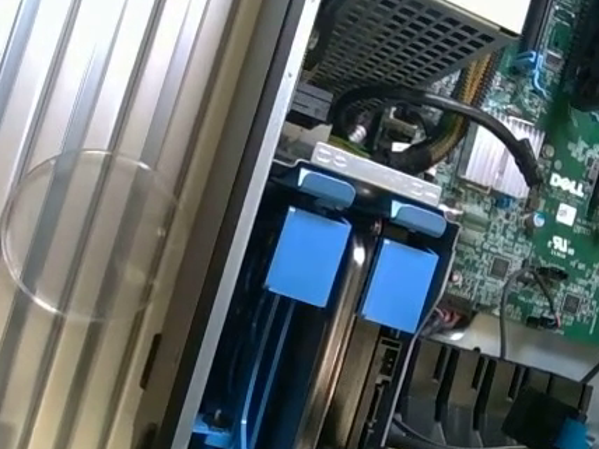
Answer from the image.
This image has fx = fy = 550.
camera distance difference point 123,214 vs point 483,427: 63 mm.
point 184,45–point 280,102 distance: 193 mm.
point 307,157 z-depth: 170 mm.
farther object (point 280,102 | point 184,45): Point 184,45.
